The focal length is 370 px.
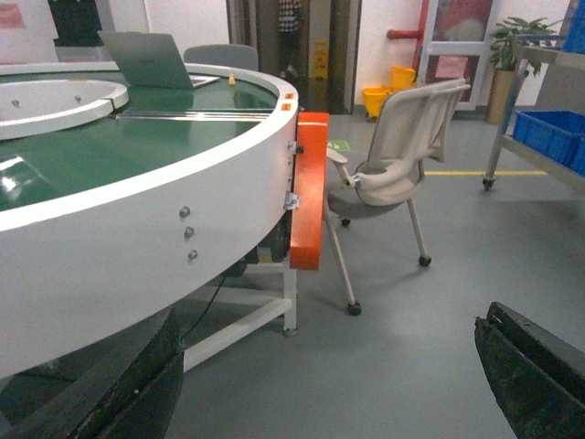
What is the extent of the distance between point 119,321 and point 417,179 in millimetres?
1210

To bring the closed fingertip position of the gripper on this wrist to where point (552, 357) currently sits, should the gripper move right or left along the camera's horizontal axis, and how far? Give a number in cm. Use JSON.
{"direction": "right", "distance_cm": 4.5}

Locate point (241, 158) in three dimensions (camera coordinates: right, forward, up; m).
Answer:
(-0.114, 0.712, 0.137)

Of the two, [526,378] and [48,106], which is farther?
[48,106]

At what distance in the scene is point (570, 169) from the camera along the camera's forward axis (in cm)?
181.4

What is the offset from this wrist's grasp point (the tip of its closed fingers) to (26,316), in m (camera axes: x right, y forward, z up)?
(-0.388, 0.410, -0.098)

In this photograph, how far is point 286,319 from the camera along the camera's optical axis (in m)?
1.367

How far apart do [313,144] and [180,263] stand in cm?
50.6

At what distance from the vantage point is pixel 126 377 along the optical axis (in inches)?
3.00

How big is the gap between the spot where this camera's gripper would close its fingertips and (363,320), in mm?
1425

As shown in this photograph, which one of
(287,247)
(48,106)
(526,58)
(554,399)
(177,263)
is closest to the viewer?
(554,399)

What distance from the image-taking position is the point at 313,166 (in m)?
0.992

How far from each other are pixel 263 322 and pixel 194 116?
27.60 inches

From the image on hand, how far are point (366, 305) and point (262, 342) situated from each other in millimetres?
460

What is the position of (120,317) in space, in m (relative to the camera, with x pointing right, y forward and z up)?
(-0.295, 0.602, -0.144)

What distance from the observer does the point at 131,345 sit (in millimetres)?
82

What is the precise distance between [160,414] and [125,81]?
5.573 feet

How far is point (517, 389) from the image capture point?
0.085 meters

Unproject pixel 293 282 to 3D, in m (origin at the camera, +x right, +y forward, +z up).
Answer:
(-0.025, 1.300, -0.185)

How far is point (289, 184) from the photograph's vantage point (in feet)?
3.222

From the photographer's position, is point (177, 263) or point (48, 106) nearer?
point (177, 263)

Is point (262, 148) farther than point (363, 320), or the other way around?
point (363, 320)

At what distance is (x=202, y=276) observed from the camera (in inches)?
27.53

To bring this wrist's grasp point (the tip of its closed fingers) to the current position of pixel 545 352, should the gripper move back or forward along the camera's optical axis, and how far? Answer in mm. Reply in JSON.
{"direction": "back", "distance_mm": 20}

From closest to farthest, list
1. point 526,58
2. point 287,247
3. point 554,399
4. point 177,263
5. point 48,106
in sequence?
point 554,399
point 177,263
point 287,247
point 48,106
point 526,58

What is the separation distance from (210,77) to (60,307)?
1.316 metres

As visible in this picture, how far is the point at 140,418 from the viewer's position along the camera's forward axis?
81mm
